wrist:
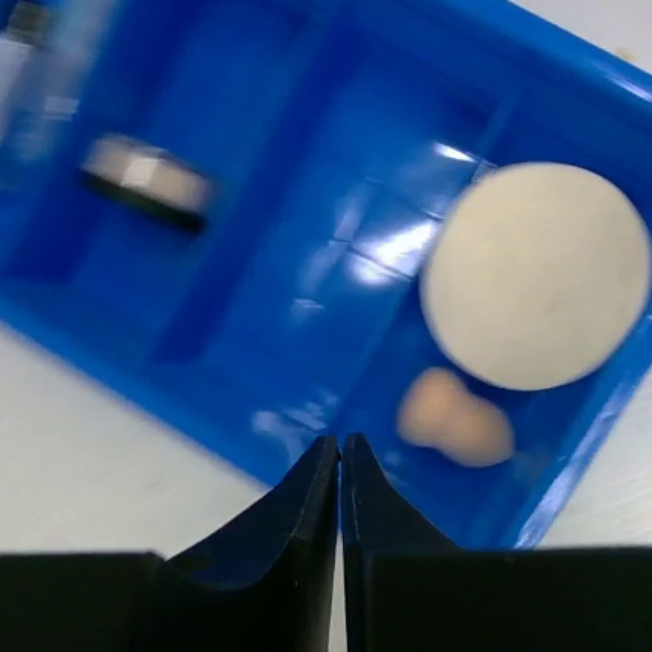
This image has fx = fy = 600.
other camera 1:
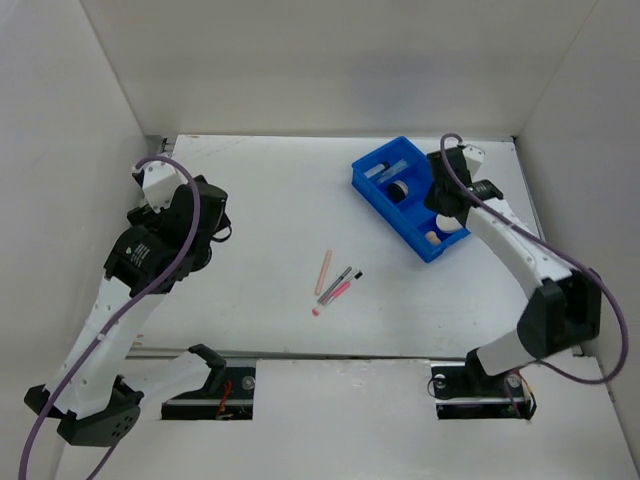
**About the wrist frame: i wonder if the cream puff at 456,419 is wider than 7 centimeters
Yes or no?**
no

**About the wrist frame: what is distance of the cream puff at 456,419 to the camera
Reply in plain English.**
Maybe 26.7 centimeters.

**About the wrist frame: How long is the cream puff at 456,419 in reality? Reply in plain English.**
It measures roughly 5.4 centimeters.

